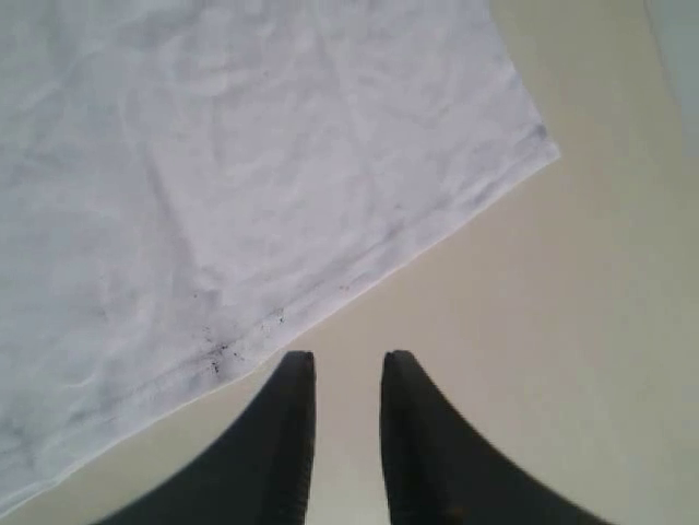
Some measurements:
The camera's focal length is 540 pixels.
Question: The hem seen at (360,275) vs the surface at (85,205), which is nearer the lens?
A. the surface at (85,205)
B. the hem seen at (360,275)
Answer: A. the surface at (85,205)

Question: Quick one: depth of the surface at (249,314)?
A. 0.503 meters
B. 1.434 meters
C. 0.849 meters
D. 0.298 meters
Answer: D. 0.298 meters

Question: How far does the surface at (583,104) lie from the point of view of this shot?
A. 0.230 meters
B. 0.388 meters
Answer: B. 0.388 meters

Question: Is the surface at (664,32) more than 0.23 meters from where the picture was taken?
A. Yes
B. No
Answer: A. Yes

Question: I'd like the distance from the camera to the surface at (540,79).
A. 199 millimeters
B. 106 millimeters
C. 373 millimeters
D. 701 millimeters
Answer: C. 373 millimeters

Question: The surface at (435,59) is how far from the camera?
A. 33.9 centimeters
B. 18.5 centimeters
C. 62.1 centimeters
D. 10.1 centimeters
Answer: A. 33.9 centimeters

